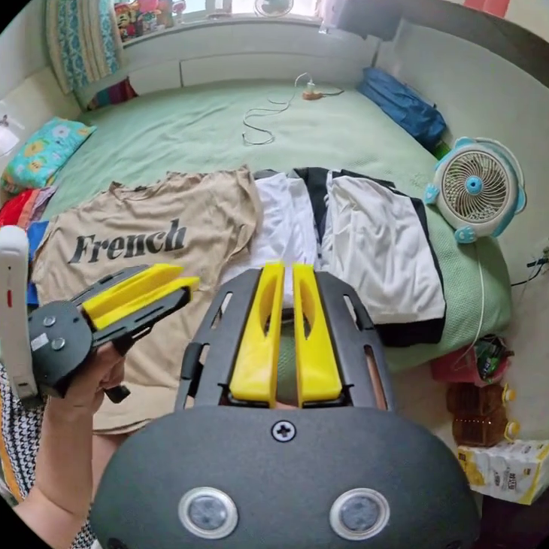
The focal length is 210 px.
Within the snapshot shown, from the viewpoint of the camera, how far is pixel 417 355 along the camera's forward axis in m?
0.37

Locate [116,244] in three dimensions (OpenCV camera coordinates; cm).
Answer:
(-40.3, -7.5, 44.9)

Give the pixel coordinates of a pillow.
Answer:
[40,154]

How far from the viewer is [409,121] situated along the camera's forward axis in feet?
2.43

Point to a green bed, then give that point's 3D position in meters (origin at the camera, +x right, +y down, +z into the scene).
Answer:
[191, 132], at (-0.337, -0.550, 0.681)

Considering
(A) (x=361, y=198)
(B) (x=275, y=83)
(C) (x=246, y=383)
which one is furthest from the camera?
(B) (x=275, y=83)

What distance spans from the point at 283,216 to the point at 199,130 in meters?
0.62

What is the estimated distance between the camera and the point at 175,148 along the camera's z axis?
2.044ft

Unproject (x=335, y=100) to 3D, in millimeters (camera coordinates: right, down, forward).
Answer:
(313, -942, 869)

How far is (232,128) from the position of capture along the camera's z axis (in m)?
0.69

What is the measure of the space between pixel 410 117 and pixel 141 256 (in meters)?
1.26

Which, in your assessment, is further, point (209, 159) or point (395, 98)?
point (395, 98)

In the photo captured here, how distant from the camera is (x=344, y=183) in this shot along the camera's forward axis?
382 mm

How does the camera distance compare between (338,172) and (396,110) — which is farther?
(396,110)

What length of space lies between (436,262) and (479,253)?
263 millimetres

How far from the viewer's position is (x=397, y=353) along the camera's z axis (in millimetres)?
368

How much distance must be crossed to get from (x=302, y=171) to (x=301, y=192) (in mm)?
82

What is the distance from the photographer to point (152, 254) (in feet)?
1.45

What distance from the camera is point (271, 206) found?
1.365 feet
